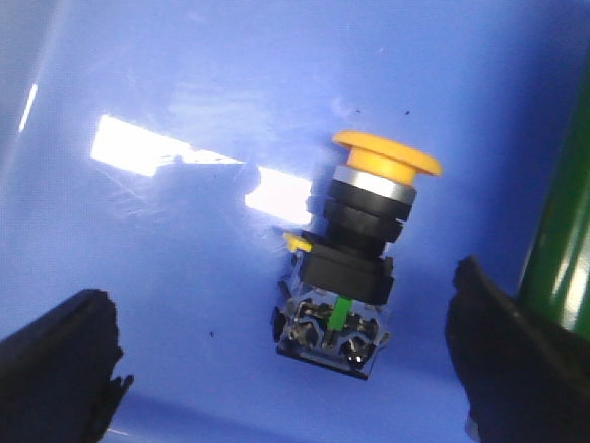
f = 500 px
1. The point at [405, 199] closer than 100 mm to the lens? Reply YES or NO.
NO
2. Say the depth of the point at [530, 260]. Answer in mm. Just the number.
151
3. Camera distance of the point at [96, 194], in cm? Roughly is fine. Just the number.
18
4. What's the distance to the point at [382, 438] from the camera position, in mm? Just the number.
198
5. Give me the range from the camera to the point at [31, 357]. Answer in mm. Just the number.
73
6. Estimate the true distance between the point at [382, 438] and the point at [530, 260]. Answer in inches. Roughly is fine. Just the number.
4
